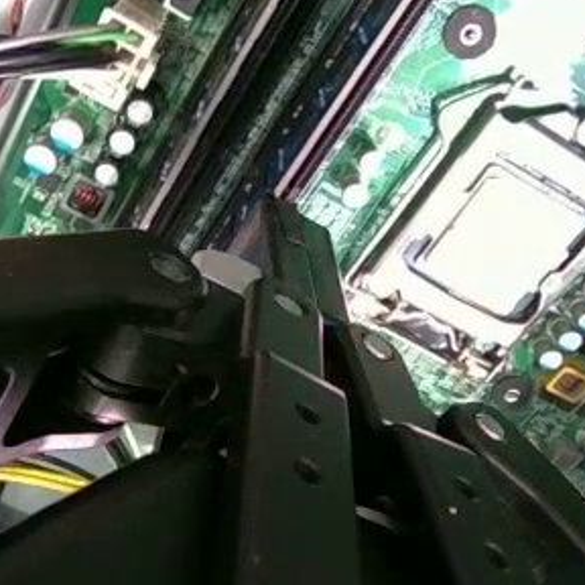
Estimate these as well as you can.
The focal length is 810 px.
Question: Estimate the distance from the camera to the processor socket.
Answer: 202 mm

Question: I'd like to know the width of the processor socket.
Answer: 66 mm

